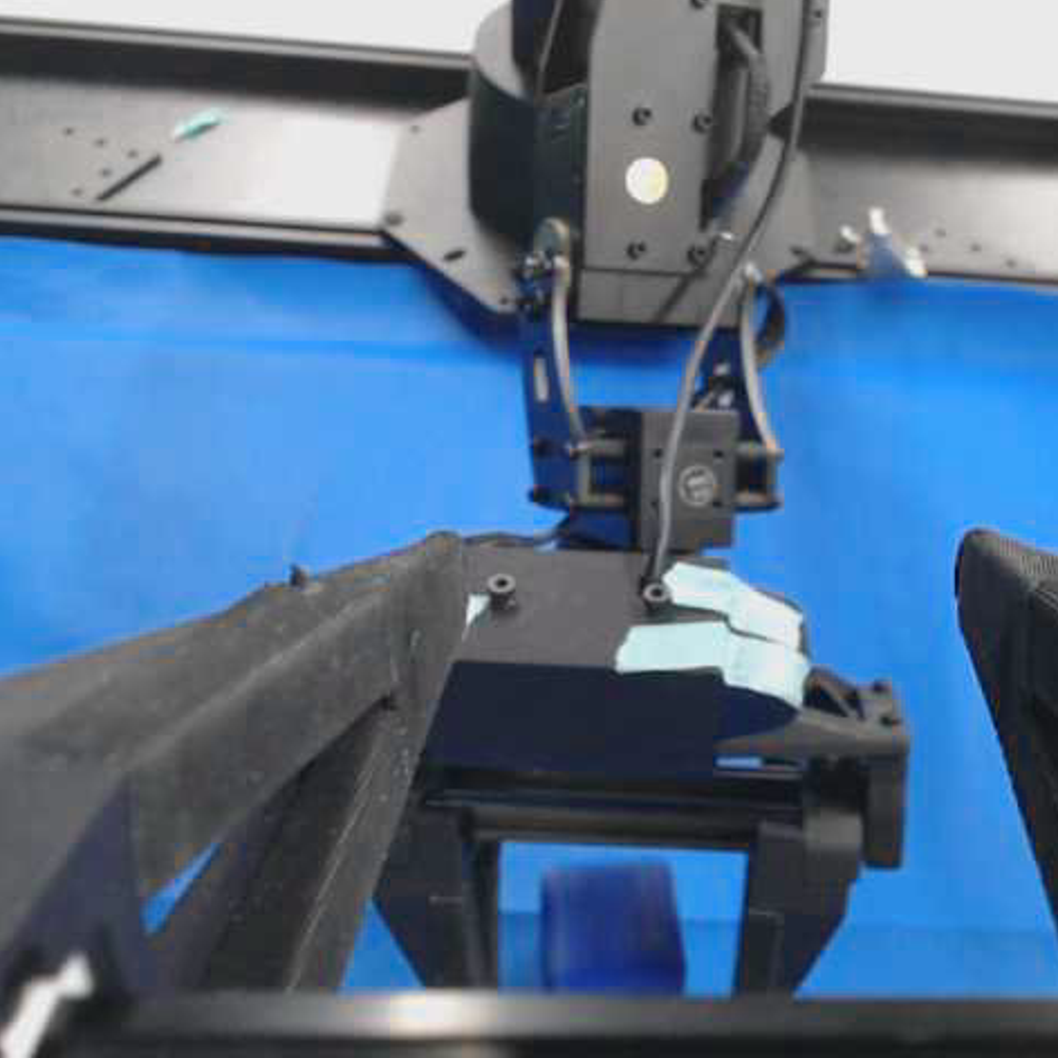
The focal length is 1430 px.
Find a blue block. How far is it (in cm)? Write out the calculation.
Location: (613, 926)
Edges: (539, 927), (682, 927)
Size in the image = 682 − 539 = 143 px
True size ≈ 3.6 cm
Depth = focal length × true size ÷ size in the image = 1430 × 3.6 ÷ 143 = 36.0 cm
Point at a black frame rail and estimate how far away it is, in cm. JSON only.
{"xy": [223, 140], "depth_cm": 72.0}
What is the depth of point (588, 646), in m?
0.264
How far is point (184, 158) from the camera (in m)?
0.705
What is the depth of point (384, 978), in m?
0.423
